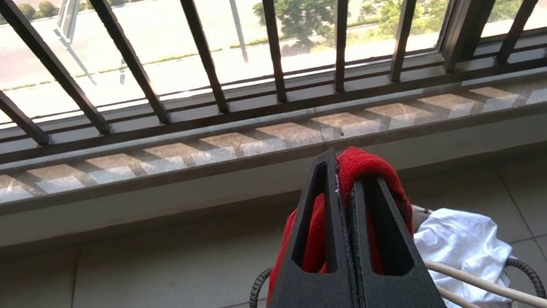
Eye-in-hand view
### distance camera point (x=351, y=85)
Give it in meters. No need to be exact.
The depth is 0.85 m.

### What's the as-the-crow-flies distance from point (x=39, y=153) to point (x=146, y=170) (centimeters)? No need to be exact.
roughly 24 cm

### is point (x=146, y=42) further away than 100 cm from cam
No.

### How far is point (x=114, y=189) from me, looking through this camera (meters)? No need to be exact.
0.88 m.

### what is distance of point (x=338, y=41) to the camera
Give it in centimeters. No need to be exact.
Close to 73 cm.

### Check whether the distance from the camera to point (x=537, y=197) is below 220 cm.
Yes.

